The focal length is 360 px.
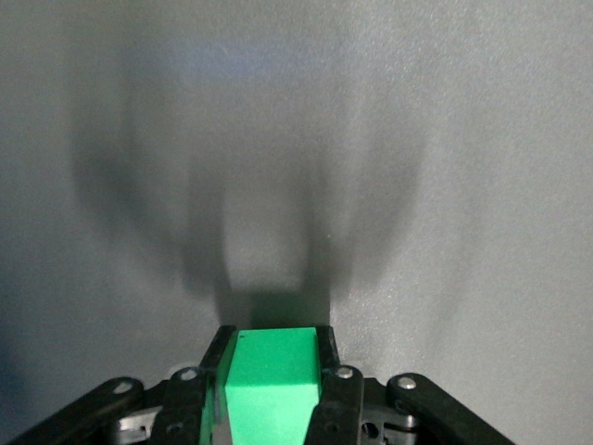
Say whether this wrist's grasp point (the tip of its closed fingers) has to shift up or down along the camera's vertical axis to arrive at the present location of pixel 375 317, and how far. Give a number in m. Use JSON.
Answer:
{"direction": "up", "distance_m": 0.023}

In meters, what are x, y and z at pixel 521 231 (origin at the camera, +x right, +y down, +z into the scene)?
(0.088, 0.002, 0.142)

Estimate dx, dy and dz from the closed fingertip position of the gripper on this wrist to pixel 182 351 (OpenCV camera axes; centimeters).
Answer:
(-4.4, -0.4, 0.3)

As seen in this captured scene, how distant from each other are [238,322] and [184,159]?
74mm

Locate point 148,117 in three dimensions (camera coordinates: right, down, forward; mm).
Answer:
(-58, -42, 137)

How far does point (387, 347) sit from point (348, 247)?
5.1cm

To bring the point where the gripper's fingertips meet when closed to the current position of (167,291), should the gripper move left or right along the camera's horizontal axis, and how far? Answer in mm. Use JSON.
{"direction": "left", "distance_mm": 48}

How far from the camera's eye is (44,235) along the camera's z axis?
154 mm

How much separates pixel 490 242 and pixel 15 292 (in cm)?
20.9

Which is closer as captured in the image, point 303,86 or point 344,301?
point 303,86

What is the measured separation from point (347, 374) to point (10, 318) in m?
0.16

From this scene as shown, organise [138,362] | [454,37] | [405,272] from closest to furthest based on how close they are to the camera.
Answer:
1. [454,37]
2. [405,272]
3. [138,362]

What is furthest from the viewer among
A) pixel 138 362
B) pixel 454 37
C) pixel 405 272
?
pixel 138 362

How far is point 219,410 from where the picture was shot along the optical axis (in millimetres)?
125

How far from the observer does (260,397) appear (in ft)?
0.40

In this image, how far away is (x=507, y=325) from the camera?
154 millimetres

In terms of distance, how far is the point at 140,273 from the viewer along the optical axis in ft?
0.51

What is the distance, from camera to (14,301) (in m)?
0.16

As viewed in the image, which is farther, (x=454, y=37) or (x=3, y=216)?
(x=3, y=216)

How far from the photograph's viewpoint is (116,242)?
0.502 feet

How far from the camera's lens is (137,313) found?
0.16m

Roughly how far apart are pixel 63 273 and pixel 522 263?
197mm

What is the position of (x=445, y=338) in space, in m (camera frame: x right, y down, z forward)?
(0.064, 0.050, 0.158)

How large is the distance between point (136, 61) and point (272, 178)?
66 millimetres

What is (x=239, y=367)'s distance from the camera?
131 mm

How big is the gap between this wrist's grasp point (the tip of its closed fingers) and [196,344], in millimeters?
38
